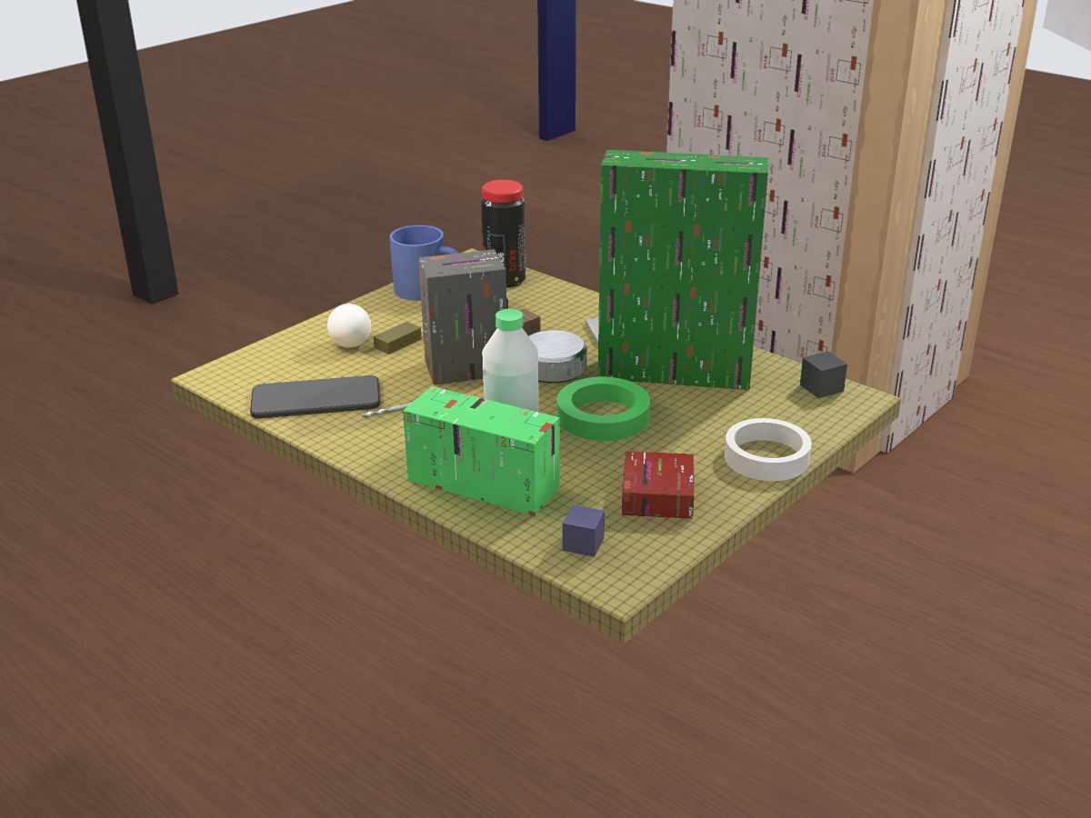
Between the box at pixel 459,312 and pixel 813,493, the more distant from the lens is pixel 813,493.
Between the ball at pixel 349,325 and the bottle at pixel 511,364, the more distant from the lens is the ball.
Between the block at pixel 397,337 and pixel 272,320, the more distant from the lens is pixel 272,320.
